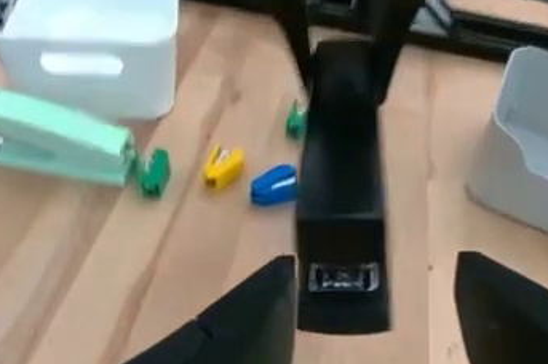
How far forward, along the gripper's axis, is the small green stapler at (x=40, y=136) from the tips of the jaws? 25.5 centimetres
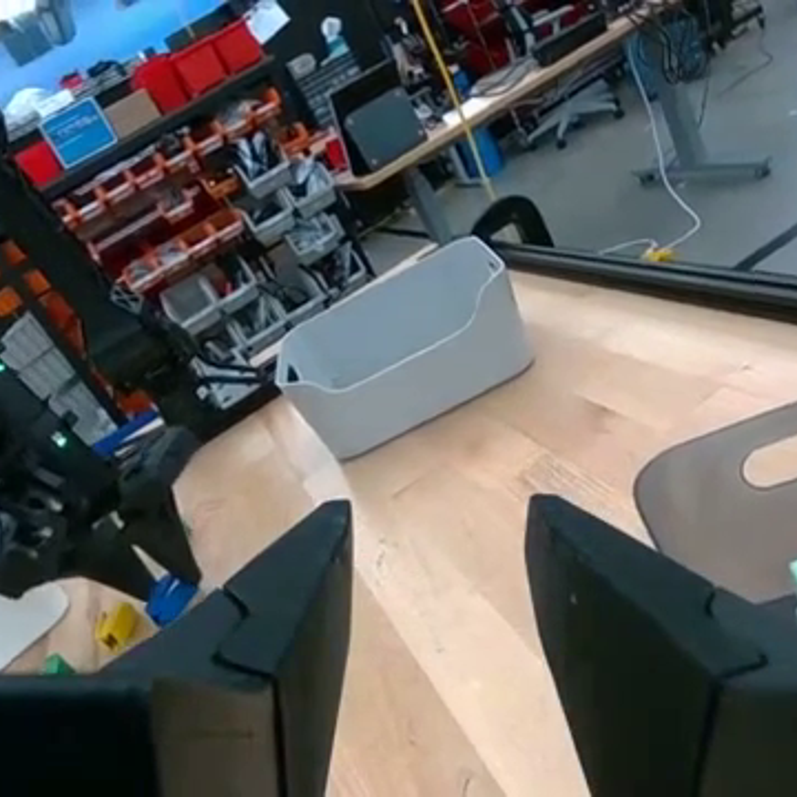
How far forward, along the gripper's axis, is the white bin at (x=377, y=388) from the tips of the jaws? 41.1 centimetres
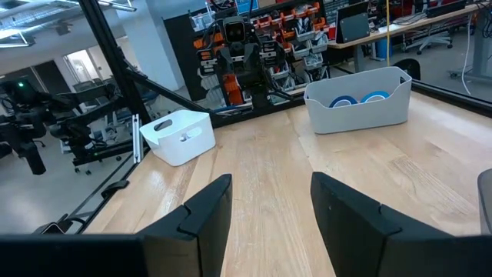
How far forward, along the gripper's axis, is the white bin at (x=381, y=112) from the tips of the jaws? 35.5 centimetres
